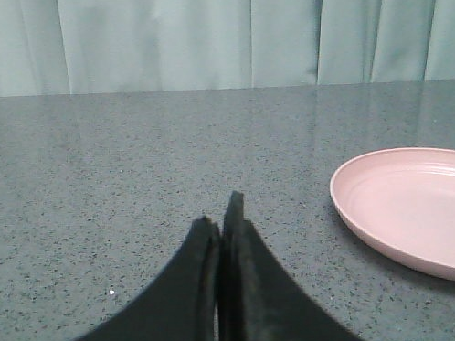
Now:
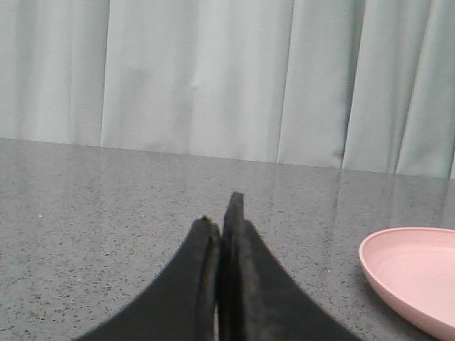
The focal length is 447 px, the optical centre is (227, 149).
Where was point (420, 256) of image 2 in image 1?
[391, 177]
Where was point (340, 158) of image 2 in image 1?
[314, 74]
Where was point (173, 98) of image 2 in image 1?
[136, 34]
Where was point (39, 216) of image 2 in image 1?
[18, 185]
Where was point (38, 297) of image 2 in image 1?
[27, 276]
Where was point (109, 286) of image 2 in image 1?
[94, 254]
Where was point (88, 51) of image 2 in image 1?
out of view
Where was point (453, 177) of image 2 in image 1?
[427, 79]
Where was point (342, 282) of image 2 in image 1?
[316, 216]
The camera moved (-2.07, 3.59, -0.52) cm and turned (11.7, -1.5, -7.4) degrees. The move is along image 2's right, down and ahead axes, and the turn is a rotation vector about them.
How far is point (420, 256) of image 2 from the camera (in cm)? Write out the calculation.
Match in image 1: (391, 177)
Lens distortion: small
With the camera's turn undone = (391, 177) rotated by (-11.7, 1.5, 7.4) degrees = (400, 295)
Disparity in y = 295 - 256 = 39 px
Pixels from centre = 295 - 149 = 146 px
Depth = (focal length * move down - pixels from centre * move ahead) / disparity = (447 * 3.59 - 146 * (-0.52)) / 39 = (1604.73 - (-75.92)) / 39 = 1680.65 / 39 = 43.1 cm
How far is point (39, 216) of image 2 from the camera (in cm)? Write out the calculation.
Match in image 1: (18, 185)
Lens distortion: small
With the camera's turn undone = (18, 185) rotated by (-11.7, 1.5, 7.4) degrees = (17, 251)
Disparity in y = 251 - 216 = 35 px
Pixels from centre = 251 - 149 = 102 px
Depth = (focal length * move down - pixels from centre * move ahead) / disparity = (447 * 3.59 - 102 * (-0.52)) / 35 = (1604.73 - (-53.04)) / 35 = 1657.77 / 35 = 47.4 cm
